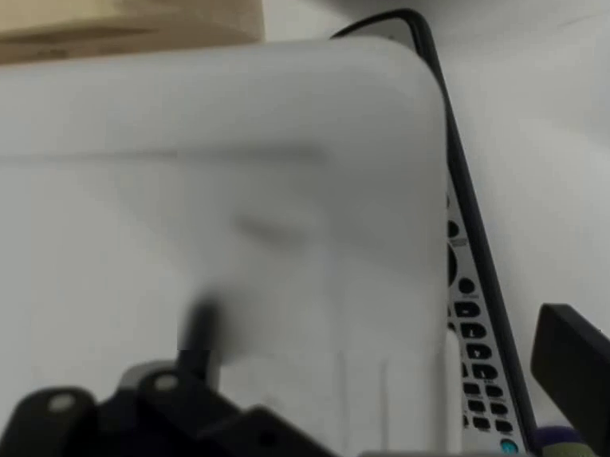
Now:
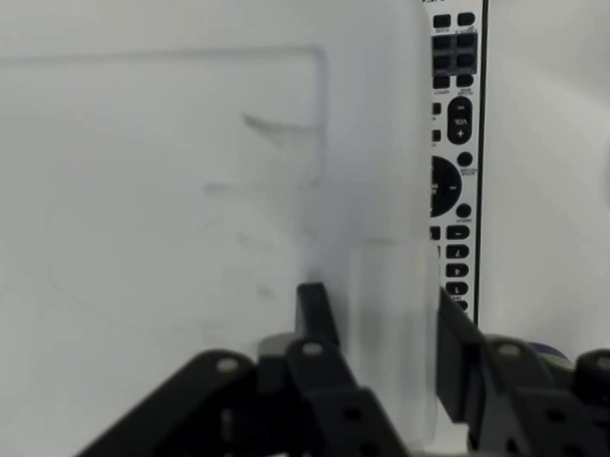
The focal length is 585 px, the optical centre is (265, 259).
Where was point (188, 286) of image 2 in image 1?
hidden
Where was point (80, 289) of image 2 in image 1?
hidden
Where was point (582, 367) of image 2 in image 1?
on the gripper
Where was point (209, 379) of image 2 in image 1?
on the gripper
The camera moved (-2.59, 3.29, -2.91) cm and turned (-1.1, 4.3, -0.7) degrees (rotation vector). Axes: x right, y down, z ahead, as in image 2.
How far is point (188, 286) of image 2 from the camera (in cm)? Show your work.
In image 1: hidden, so can't triangulate
Estimated depth ≈ 20.2 cm
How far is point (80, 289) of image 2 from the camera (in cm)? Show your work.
In image 1: hidden, so can't triangulate
Estimated depth ≈ 21.5 cm
